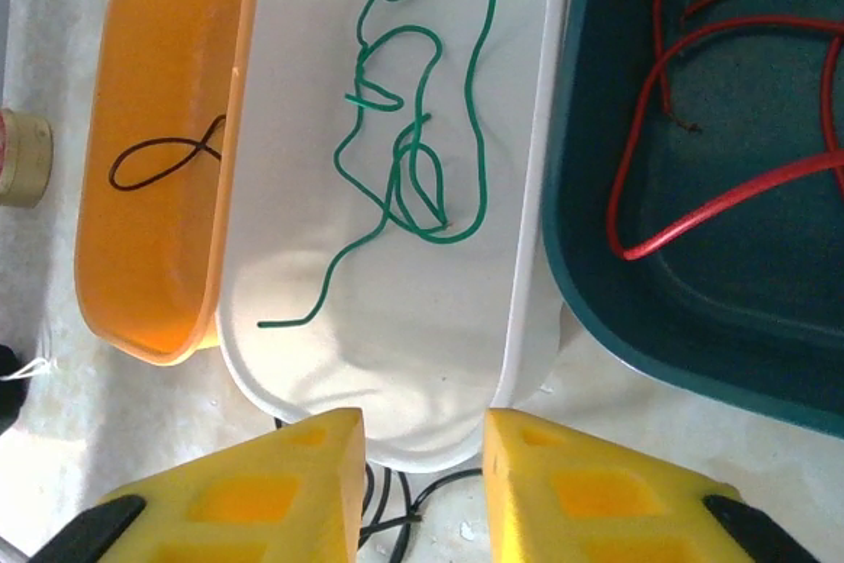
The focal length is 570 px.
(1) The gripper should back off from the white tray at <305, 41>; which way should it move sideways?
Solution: Right.
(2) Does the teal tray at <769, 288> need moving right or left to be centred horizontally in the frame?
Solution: Left.
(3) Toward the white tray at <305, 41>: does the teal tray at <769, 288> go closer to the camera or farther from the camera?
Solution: Farther.
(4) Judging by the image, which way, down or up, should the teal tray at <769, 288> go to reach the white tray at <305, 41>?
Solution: Up.
